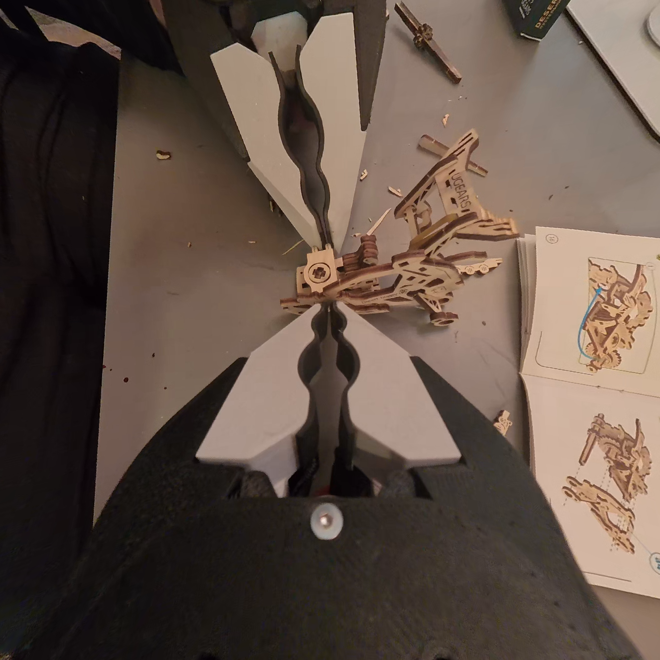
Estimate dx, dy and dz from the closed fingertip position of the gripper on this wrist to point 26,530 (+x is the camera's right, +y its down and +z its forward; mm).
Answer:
(-168, 126, 1)

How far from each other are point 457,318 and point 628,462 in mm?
101

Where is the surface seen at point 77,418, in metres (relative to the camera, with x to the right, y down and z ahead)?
(-0.146, 0.051, 0.160)

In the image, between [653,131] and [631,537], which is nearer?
[631,537]

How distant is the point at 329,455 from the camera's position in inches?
5.60

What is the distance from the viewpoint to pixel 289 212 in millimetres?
151

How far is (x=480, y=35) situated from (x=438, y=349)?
0.28 meters

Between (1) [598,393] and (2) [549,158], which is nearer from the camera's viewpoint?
(1) [598,393]

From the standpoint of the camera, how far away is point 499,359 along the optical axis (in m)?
0.15

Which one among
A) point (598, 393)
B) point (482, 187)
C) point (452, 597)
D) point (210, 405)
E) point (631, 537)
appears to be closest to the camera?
point (452, 597)

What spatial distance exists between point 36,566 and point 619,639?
25.5 cm

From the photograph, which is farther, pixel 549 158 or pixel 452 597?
pixel 549 158

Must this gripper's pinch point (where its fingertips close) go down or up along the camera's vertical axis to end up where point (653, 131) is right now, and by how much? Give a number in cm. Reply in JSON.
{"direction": "up", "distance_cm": 13.0}

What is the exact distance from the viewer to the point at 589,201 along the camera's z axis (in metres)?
0.18

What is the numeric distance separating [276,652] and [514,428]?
0.489ft

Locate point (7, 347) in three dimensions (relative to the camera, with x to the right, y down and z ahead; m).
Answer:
(-0.195, 0.011, 0.167)

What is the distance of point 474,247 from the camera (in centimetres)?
17.7

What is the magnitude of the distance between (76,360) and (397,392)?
20.6 centimetres

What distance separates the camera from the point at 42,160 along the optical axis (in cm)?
20.5

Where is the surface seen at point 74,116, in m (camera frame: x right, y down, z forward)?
(-0.202, -0.169, 0.219)

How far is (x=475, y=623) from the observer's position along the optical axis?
39mm

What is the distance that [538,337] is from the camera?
14.9cm

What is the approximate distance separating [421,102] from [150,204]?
21.7 cm

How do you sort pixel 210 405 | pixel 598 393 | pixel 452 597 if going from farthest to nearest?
pixel 598 393, pixel 210 405, pixel 452 597

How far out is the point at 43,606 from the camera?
16.3 cm

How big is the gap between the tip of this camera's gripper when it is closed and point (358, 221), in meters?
0.07

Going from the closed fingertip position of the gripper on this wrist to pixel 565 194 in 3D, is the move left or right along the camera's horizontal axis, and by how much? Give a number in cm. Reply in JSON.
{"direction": "right", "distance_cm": 15.9}
